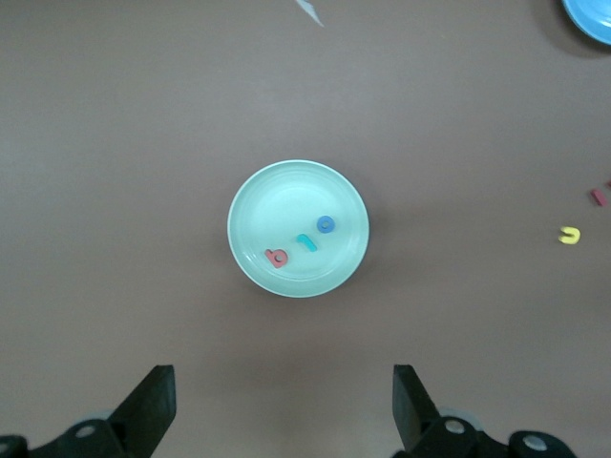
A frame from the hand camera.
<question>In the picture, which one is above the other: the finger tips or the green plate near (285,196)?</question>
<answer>The green plate near (285,196).</answer>
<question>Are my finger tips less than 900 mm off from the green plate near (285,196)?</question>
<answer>Yes.</answer>
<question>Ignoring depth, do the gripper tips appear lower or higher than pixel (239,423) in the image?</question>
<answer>Higher.</answer>
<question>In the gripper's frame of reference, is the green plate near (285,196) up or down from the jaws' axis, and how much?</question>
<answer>83 mm up.</answer>
